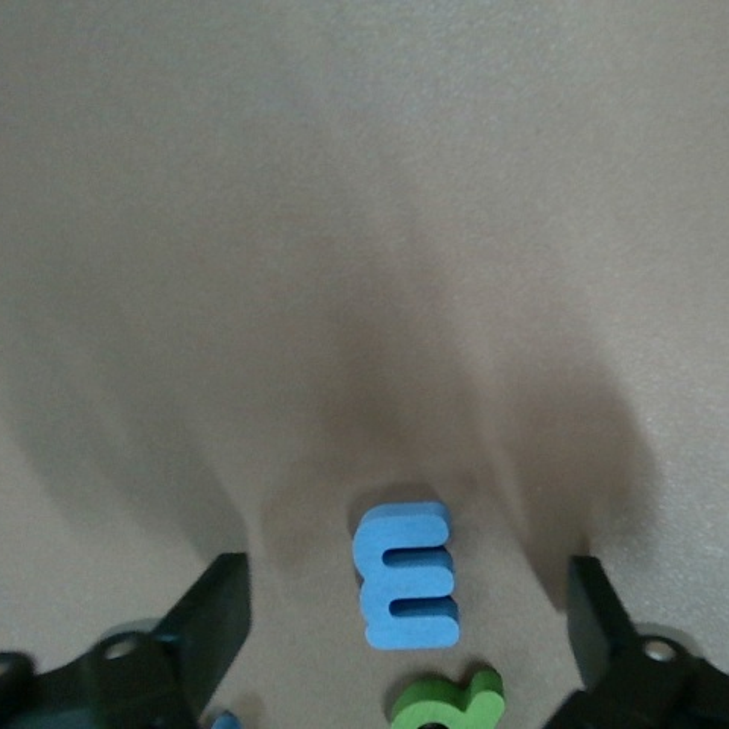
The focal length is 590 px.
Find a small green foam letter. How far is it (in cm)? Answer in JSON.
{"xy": [450, 702], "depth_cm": 15.2}
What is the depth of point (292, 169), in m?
0.131
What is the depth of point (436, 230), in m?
0.132
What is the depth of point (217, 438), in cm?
14.6
